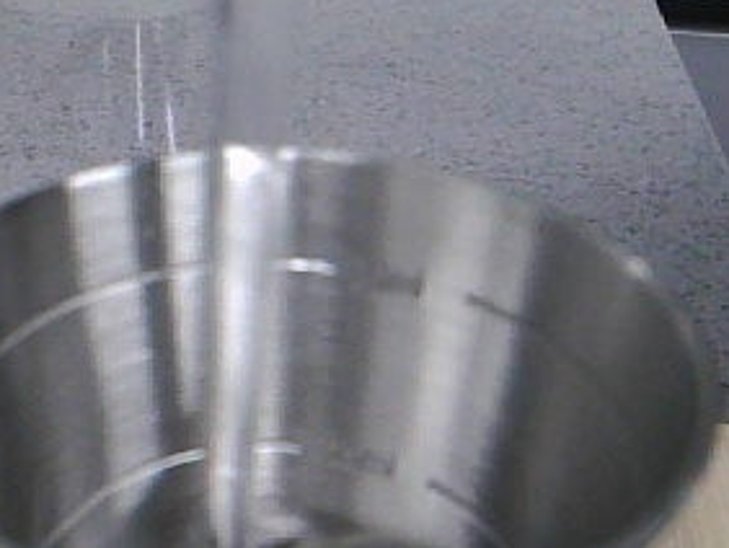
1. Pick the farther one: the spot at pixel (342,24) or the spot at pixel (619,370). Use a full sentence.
Given the spot at pixel (342,24) and the spot at pixel (619,370), the farther one from the lens is the spot at pixel (342,24).
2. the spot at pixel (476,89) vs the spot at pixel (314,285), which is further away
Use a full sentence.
Of the spot at pixel (476,89) and the spot at pixel (314,285), the more remote from the camera is the spot at pixel (476,89).
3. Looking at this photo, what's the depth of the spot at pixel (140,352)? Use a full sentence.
The spot at pixel (140,352) is at a depth of 5.5in.
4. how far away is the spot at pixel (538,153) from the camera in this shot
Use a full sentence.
The picture puts the spot at pixel (538,153) at a depth of 18.6in.
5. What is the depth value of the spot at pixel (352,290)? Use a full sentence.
The picture puts the spot at pixel (352,290) at a depth of 5.6in.
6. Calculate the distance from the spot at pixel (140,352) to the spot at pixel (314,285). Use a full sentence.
In the real scene, the spot at pixel (140,352) and the spot at pixel (314,285) are separated by 0.8in, point to point.
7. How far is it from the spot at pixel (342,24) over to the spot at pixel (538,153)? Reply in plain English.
Straight-line distance, the spot at pixel (342,24) to the spot at pixel (538,153): 5.5in.
